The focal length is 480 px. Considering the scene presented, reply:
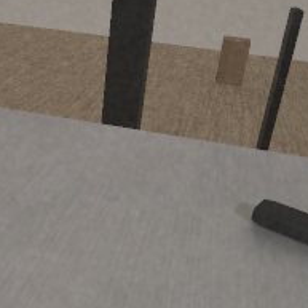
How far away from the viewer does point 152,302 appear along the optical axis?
19.4 centimetres

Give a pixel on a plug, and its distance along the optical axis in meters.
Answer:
[297,225], 0.254 meters

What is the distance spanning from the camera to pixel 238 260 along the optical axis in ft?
0.761

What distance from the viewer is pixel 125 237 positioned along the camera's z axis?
9.32 inches

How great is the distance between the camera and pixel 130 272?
211 mm

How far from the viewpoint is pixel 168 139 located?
0.373 m
